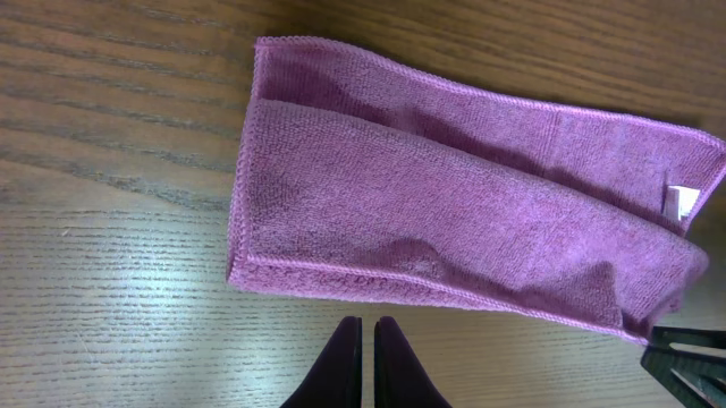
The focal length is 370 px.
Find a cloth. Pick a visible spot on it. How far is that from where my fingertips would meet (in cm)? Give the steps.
Where the fingertips would meet: pixel (362, 335), depth ≈ 9.5 cm
Cloth: pixel (435, 193), depth ≈ 18.4 cm
Ahead = object depth − fingertip depth = 18.4 − 9.5 = 8.9 cm
Right of the fingertips ≈ 3.5 cm
Down from the fingertips ≈ -3.9 cm
Straight-line distance = √(ahead² + right² + down²) = √(8.9² + 3.5² + (-3.9)²) = 10.3 cm
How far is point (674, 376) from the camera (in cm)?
22.4
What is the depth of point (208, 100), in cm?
16.3
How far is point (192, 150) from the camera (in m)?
0.166
